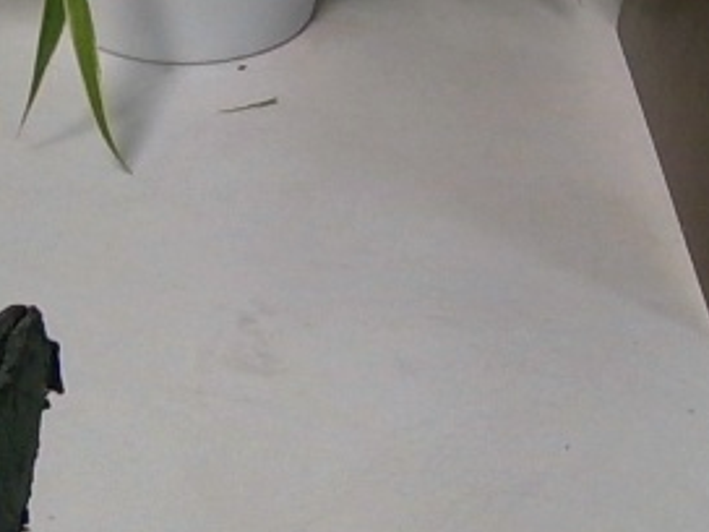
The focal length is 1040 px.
Report the point-to-point distance between the spot at pixel (470, 295) and the spot at pixel (621, 147). In cm, please. Round it. Leave out the unit. Answer: 14
Not the pixel distance, the real one: how far is the spot at pixel (441, 486) from the spot at pixel (238, 173) in cm? Round it. Leave out the unit. Answer: 19
Please determine how far apart the spot at pixel (647, 48) and the spot at pixel (533, 525) are. In cm, please. Round it. Leave out the unit. Answer: 30
Report the depth value at the spot at pixel (621, 147). In cm, please. Round it. Leave out the unit. Answer: 51
